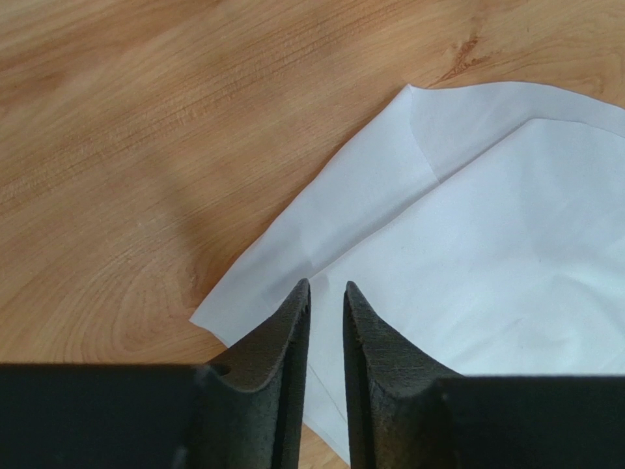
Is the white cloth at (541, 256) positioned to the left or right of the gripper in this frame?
right
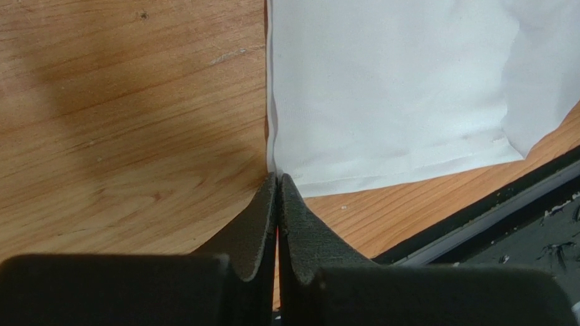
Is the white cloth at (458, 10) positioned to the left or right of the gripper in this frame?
right
